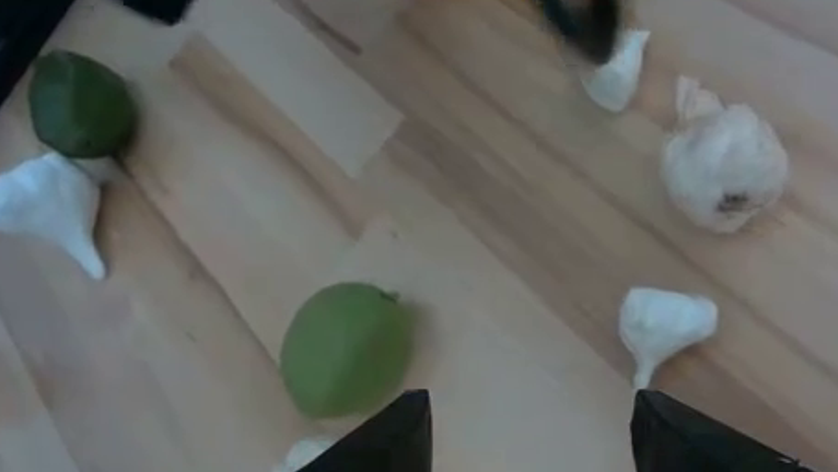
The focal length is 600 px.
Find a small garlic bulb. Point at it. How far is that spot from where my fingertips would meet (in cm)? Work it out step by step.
Where the fingertips would meet: at (541, 414), depth ≈ 10.9 cm
Small garlic bulb: at (41, 200), depth ≈ 33.3 cm
Ahead = object depth − fingertip depth = 33.3 − 10.9 = 22.4 cm
Right of the fingertips ≈ -25.9 cm
Down from the fingertips ≈ -8.1 cm
Distance = √(ahead² + right² + down²) = √(22.4² + (-25.9)² + (-8.1)²) = 35.2 cm
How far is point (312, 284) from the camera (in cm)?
30.1
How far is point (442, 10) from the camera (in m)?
0.302
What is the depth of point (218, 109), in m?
0.351
